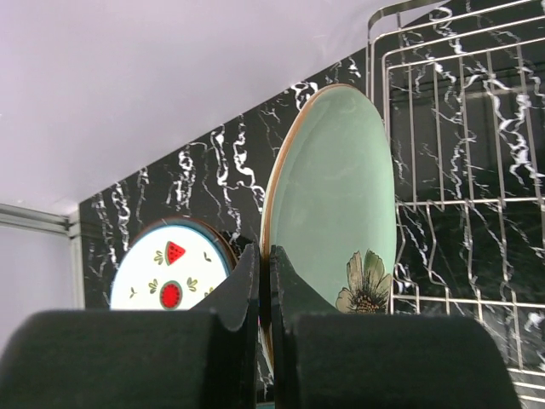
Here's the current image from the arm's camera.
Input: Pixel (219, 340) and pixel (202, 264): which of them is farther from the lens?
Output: Pixel (202, 264) is more distant.
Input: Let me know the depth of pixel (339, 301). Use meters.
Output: Looks like 0.224 m.
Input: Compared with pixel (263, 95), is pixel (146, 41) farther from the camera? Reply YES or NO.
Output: NO
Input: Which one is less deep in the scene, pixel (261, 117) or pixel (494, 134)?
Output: Pixel (494, 134) sits closer.
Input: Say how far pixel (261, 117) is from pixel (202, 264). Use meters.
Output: Estimated: 0.256 m.
